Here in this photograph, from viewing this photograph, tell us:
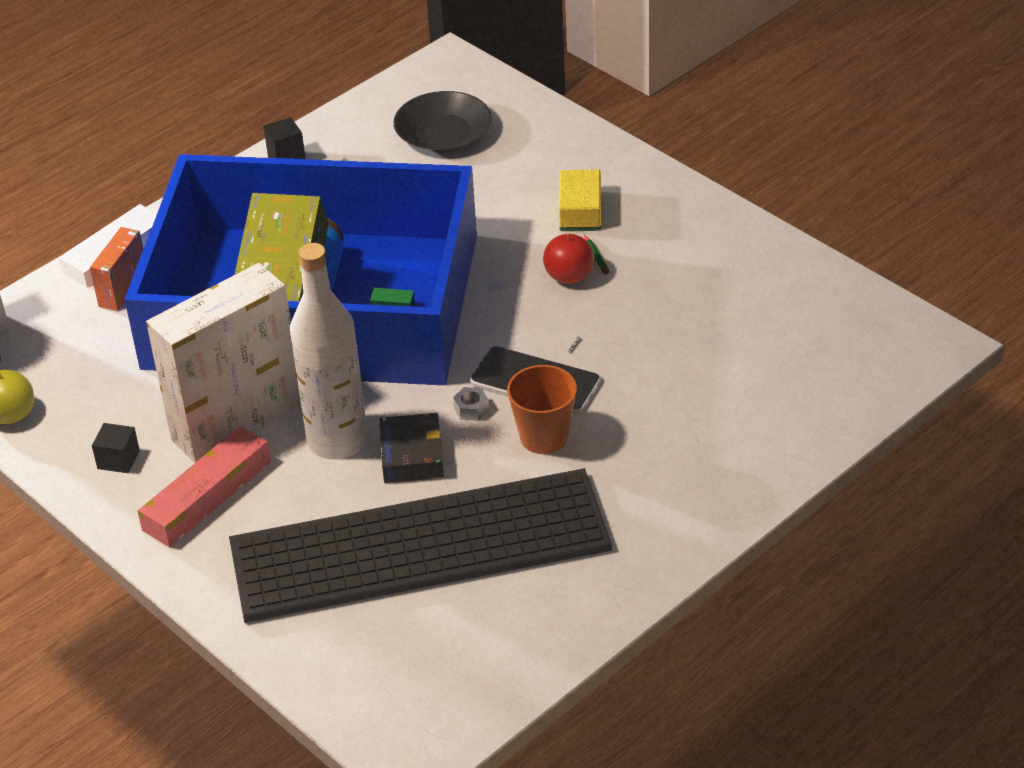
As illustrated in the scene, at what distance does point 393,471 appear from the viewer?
2.664m

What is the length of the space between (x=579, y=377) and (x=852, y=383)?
13.50 inches

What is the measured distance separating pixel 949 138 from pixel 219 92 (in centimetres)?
145.2

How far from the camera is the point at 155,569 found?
259.0 cm

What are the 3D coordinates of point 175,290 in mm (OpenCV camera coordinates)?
(-450, -125, 2949)

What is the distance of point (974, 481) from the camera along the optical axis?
3571 mm

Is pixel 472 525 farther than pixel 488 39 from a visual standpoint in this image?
No

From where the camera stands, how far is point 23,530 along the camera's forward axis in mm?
3585

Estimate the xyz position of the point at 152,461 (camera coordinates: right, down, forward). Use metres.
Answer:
(-0.444, 0.096, 2.722)

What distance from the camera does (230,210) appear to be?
3.021m

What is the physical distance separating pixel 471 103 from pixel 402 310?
582 millimetres

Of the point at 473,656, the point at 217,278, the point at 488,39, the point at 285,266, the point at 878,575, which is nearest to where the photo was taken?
the point at 473,656

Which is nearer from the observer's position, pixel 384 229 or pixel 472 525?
pixel 472 525

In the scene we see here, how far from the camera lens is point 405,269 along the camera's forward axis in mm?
2964

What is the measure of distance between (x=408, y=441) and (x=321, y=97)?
1.871 metres

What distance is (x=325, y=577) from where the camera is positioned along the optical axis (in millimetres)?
2547

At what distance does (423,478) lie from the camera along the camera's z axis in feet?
8.781
